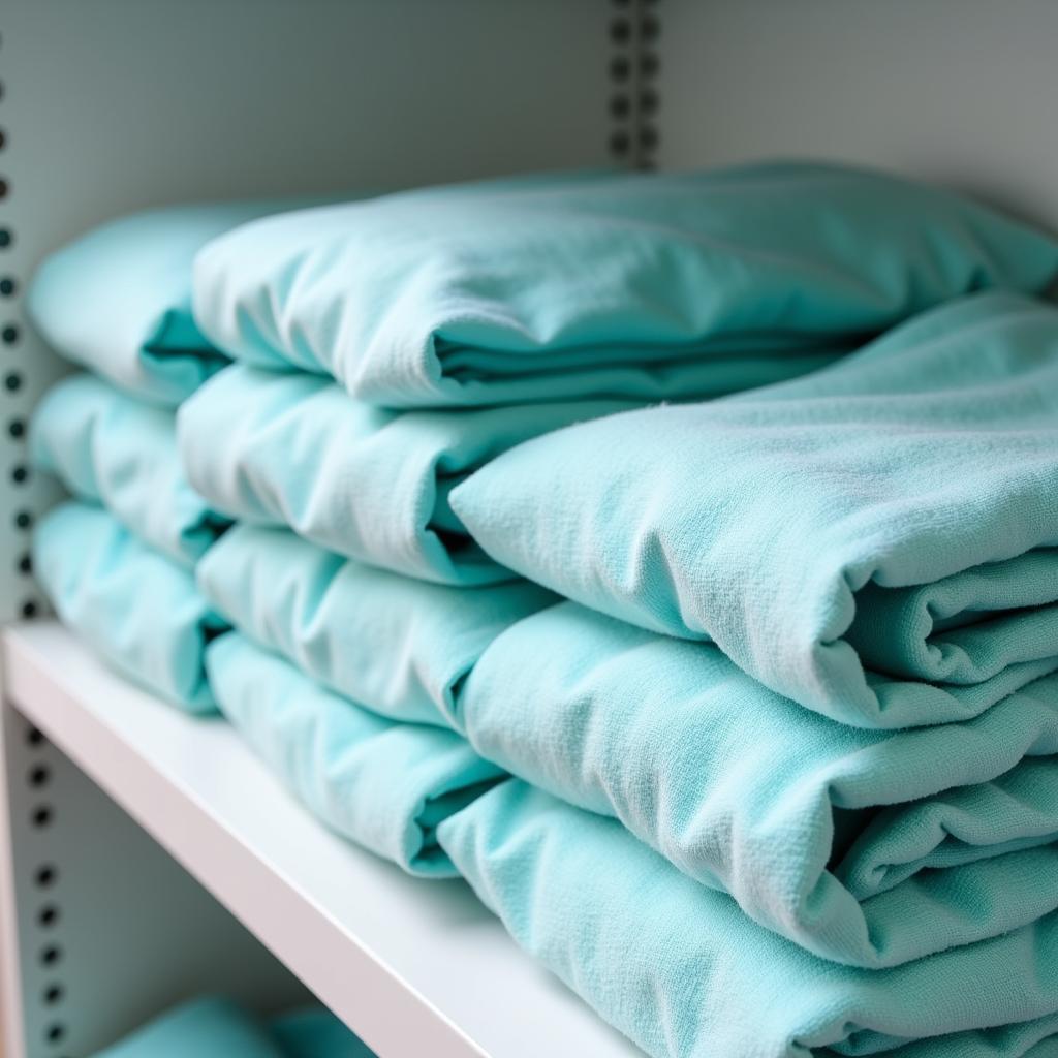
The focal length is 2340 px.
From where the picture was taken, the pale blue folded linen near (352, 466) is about 133.4 centimeters away.
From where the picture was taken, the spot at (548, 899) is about 120.5 centimeters away.
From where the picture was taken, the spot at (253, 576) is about 150.0 centimeters away.
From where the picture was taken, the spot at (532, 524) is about 122.1 centimeters away.
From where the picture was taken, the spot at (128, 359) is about 160.7 centimeters away.
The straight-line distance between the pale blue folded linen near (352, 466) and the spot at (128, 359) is 33.4 centimeters.
